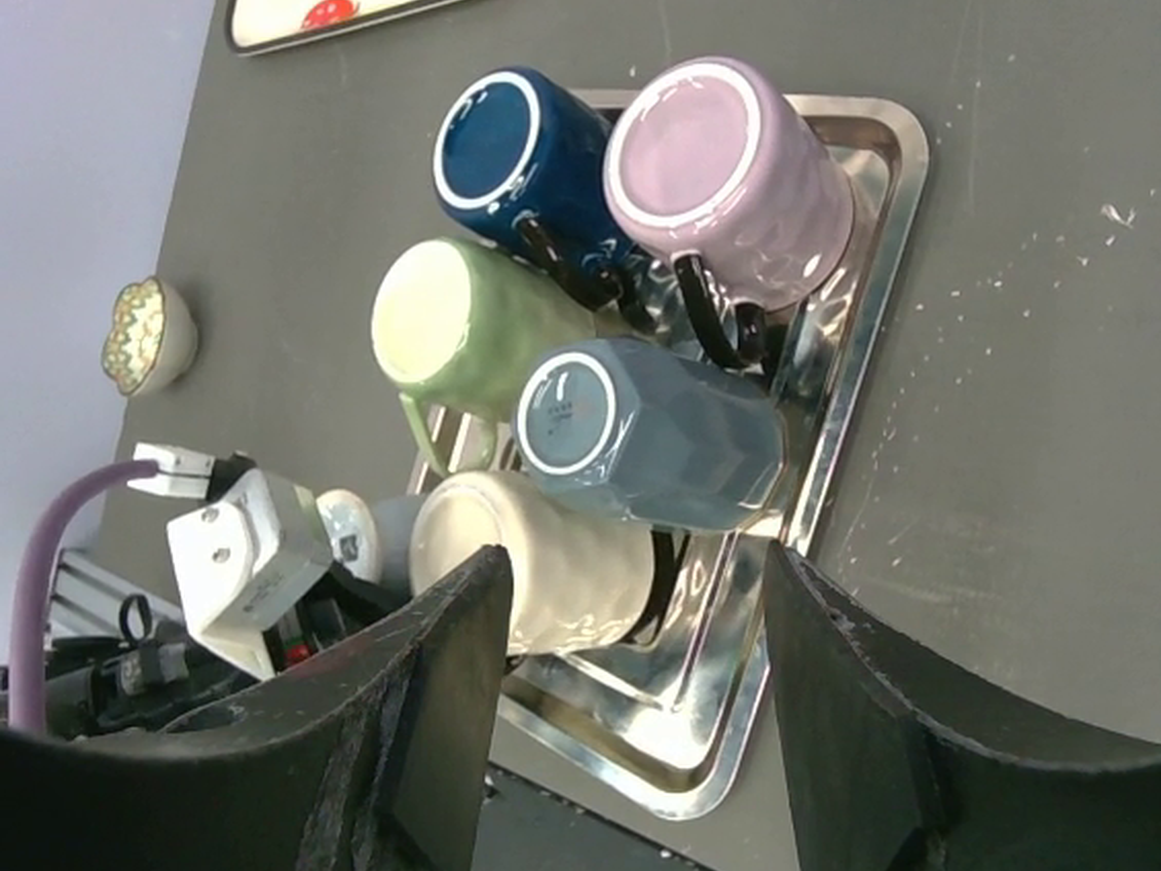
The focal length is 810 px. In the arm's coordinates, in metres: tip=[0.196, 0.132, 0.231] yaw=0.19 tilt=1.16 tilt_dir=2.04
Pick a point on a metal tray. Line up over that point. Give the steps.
Metal tray: pixel (654, 713)
Spot straight below the gripper: (930, 595)
Offset right in the picture ≈ -0.137 m
Offset up in the picture ≈ -0.056 m
Picture right, in the arm's axes = (cos(yaw), sin(yaw)) = (cos(0.19), sin(0.19)) = (0.982, 0.189)
Picture up, in the arm's axes = (-sin(yaw), cos(yaw)) = (-0.189, 0.982)
Move = offset right × picture right + offset up × picture up = -0.137 × (0.982, 0.189) + (-0.056) × (-0.189, 0.982) = (-0.124, -0.081) m
Target = tip + move = (0.196, 0.132) + (-0.124, -0.081) = (0.072, 0.051) m
Length of the move = √((-0.124)² + (-0.081)²) = 0.148 m
Already lined up (within 0.02 m)? 0.148 ≥ 0.02, so no
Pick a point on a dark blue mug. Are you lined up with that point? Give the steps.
Dark blue mug: pixel (518, 150)
Spot straight below the gripper: (930, 595)
Offset right in the picture ≈ -0.155 m
Offset up in the picture ≈ 0.207 m
Picture right, in the arm's axes = (cos(yaw), sin(yaw)) = (cos(0.19), sin(0.19)) = (0.982, 0.189)
Picture up, in the arm's axes = (-sin(yaw), cos(yaw)) = (-0.189, 0.982)
Move = offset right × picture right + offset up × picture up = -0.155 × (0.982, 0.189) + 0.207 × (-0.189, 0.982) = (-0.191, 0.174) m
Target = tip + move = (0.196, 0.132) + (-0.191, 0.174) = (0.005, 0.306) m
Length of the move = √((-0.191)² + 0.174²) = 0.258 m
Lined up (within 0.02 m)? 0.258 ≥ 0.02, so no
